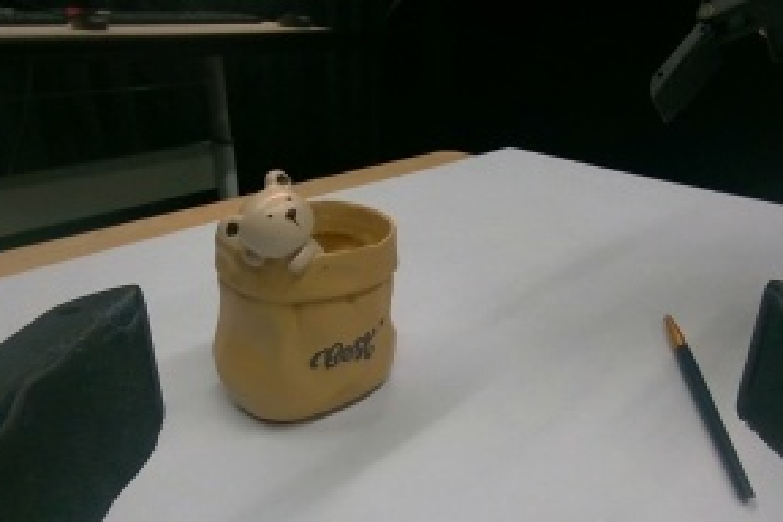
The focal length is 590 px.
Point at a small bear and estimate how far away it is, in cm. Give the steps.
Pixel: (273, 224)
Edges: (247, 199), (309, 260)
Size in the image = sqrt((309 - 247)^2 + (260 - 199)^2) = 87 px
Actual size: about 3.1 cm
Distance = focal length * actual size / size in the image = 590 * 3.1 / 87 = 21.0 cm
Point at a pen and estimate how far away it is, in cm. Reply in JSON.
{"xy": [686, 360], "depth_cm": 30.8}
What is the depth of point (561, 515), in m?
0.219
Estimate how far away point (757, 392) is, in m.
0.082
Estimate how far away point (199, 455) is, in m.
0.240
